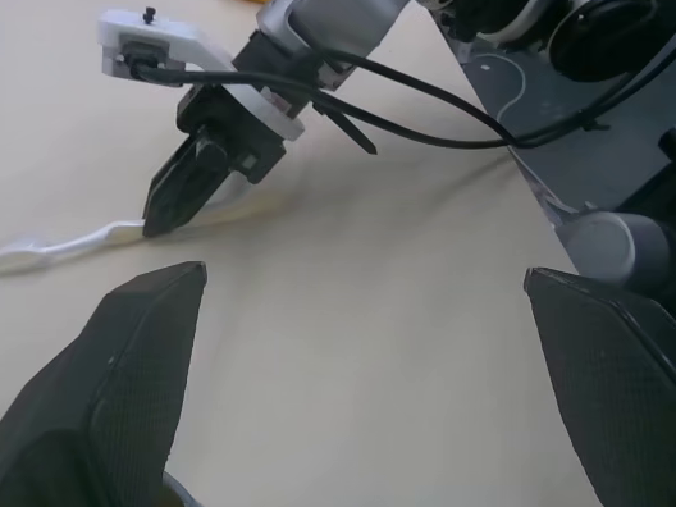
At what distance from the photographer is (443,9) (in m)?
0.302

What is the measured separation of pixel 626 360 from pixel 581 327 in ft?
0.041

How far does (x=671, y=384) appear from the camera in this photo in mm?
62

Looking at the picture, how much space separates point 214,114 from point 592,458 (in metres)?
0.263

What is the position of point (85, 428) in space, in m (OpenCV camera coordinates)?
(-0.029, 0.020, 0.057)

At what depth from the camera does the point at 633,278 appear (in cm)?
40.7

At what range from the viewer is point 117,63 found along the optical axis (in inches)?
10.16

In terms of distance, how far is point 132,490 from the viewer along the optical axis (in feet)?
0.219

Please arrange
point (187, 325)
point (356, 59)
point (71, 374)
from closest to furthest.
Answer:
point (71, 374)
point (187, 325)
point (356, 59)

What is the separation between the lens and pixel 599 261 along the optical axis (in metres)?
0.411

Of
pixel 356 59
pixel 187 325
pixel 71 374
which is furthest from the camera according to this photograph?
pixel 356 59

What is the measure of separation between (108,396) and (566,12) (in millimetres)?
334

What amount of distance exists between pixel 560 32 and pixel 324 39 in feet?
0.481

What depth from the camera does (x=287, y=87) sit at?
10.82 inches

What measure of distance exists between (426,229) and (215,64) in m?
0.168

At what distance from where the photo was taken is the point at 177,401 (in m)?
0.084

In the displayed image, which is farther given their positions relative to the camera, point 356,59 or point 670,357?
point 356,59

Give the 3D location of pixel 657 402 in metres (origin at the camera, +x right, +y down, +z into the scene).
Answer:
(0.041, 0.019, 0.064)

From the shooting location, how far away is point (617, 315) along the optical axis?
7.3 cm

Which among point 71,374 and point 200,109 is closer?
point 71,374

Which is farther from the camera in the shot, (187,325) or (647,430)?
(187,325)

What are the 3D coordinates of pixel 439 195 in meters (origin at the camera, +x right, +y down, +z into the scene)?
(0.072, -0.041, 0.358)

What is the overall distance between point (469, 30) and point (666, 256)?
0.259 meters
